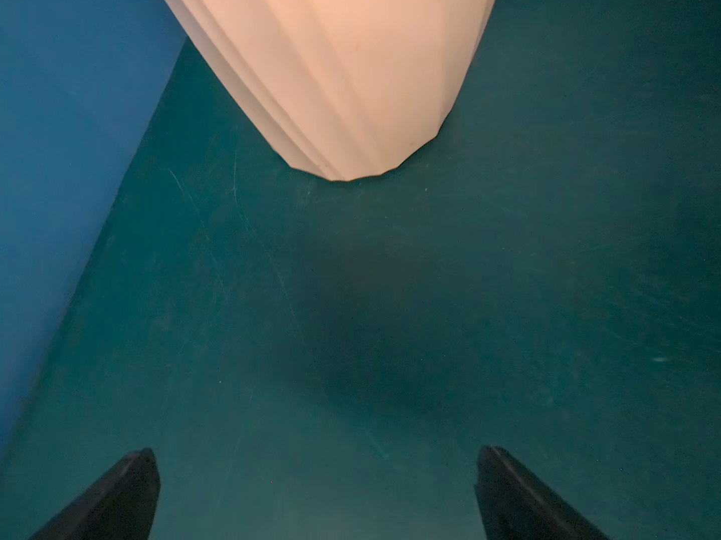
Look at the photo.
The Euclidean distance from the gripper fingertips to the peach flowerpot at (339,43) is 12.2 cm.
